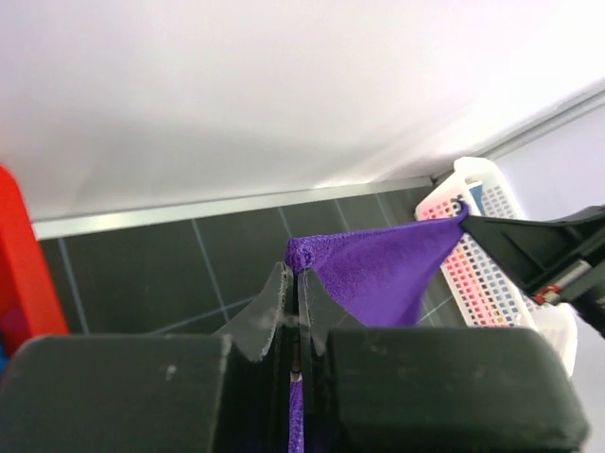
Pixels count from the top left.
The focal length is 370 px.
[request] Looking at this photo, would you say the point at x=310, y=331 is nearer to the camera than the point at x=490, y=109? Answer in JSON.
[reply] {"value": true}
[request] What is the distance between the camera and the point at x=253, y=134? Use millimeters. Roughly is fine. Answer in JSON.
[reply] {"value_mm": 265}
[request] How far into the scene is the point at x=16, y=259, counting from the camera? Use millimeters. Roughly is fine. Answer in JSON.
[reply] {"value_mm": 167}
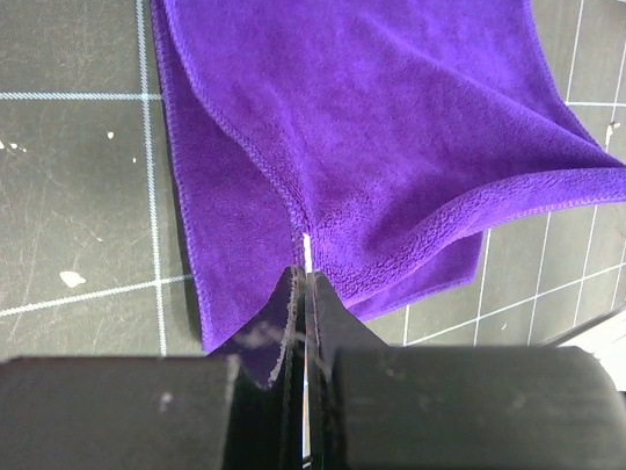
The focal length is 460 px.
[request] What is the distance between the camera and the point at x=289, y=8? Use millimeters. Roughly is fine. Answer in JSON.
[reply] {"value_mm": 267}
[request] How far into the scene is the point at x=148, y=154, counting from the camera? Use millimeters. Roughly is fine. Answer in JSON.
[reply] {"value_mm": 254}
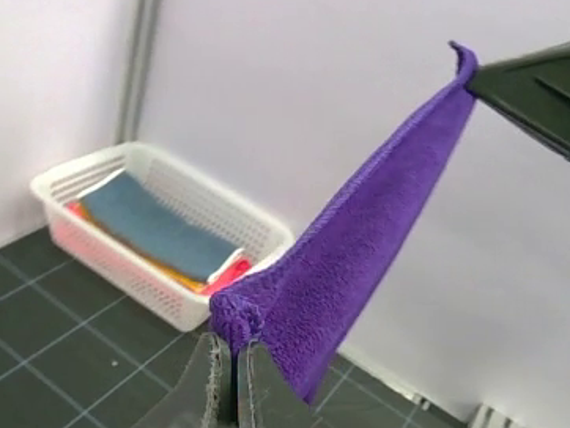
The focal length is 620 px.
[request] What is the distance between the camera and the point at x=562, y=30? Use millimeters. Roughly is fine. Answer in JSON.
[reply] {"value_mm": 747}
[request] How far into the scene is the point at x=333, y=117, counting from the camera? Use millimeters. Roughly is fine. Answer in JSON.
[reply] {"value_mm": 912}
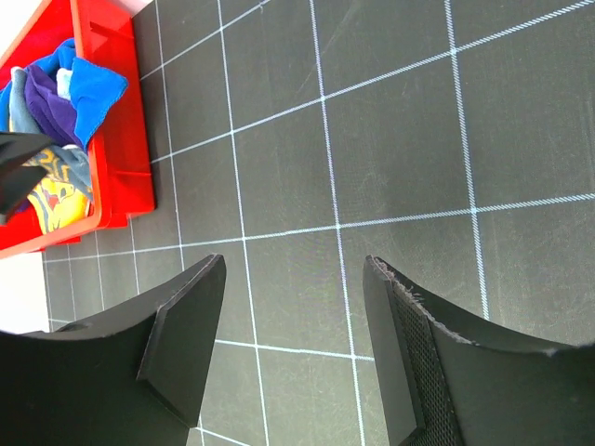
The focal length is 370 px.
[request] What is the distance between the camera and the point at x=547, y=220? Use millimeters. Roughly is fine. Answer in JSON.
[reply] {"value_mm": 216}
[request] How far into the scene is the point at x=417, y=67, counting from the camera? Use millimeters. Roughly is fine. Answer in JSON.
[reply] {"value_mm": 257}
